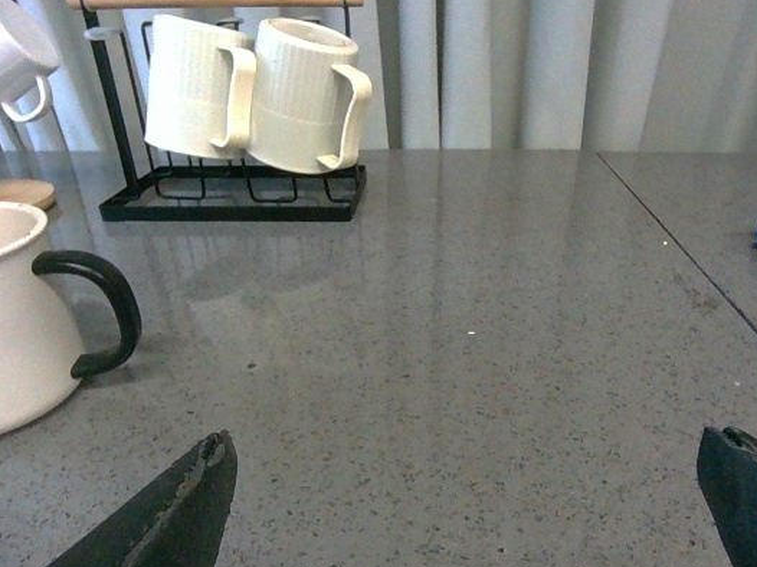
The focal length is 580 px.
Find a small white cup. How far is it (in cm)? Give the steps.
Location: (203, 64)
Endpoints: (194, 156), (206, 24)
Apparent span = √((206 - 194)² + (156 - 24)²) = 133 px
Physical span ≈ 9.7 cm
Distance = focal length × physical span / apparent span = 580 × 9.7 / 133 = 42.3 cm
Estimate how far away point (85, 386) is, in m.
0.297
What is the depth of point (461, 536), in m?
0.215
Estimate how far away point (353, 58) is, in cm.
42.7
